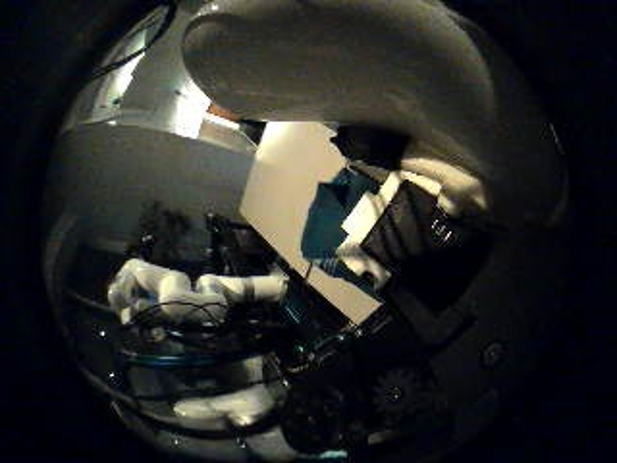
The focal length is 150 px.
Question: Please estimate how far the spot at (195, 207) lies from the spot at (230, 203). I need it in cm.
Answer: approx. 49.9 cm

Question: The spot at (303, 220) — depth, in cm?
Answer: approx. 49.0 cm

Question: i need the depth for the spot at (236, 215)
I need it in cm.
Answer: approx. 212.2 cm

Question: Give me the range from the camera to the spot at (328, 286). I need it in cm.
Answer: approx. 37.2 cm

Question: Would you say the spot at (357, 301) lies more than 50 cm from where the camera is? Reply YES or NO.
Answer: NO

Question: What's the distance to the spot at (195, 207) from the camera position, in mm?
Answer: approx. 1678 mm

